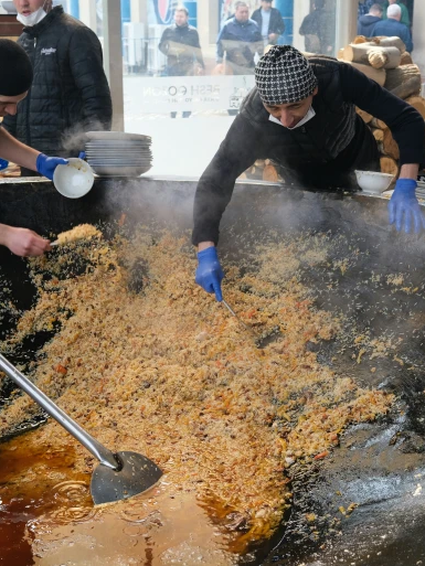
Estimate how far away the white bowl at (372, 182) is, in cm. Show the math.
Edge pixels: (355, 176), (394, 180)
Real size ≈ 15.0 cm
Apparent size = √((394 − 355)² + (180 − 176)²) = 39 px
Focal length ≈ 670 px
Depth = focal length × real size / apparent size = 670 × 15.0 / 39 = 257.7 cm
